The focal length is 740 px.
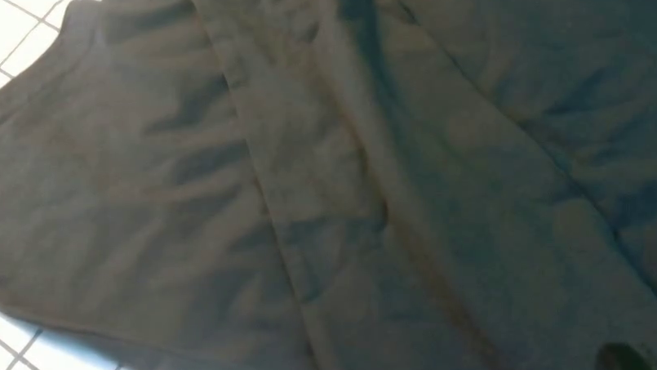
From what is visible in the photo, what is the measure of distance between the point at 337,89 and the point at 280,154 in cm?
4.9

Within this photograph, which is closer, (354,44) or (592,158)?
(592,158)

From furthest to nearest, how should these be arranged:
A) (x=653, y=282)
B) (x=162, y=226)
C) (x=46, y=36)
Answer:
(x=46, y=36), (x=162, y=226), (x=653, y=282)

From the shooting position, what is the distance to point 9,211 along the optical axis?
1.414 ft

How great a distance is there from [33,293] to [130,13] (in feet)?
0.599

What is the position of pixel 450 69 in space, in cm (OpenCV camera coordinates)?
(6.8, -6.4, 40.6)

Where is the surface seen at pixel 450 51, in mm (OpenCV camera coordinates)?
(68, -75, 412)

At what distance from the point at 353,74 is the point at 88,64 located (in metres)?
0.167

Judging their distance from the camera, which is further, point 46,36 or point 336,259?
point 46,36

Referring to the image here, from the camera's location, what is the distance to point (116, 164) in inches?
16.93

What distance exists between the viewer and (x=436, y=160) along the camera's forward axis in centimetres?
38.6

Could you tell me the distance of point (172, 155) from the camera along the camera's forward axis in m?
0.425

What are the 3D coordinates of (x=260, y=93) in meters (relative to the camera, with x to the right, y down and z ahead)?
(-0.038, -0.052, 0.431)

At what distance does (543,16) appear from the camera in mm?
406

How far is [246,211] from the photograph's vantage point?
15.73 inches

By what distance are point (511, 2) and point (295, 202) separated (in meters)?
0.167

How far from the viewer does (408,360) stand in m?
0.342

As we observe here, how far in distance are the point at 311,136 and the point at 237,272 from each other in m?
0.084

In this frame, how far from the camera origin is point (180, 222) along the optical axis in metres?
0.405

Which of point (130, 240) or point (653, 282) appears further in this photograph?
point (130, 240)

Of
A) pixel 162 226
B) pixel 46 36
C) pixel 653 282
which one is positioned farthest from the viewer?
pixel 46 36

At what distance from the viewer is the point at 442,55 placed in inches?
16.21

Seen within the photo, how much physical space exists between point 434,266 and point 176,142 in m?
0.165
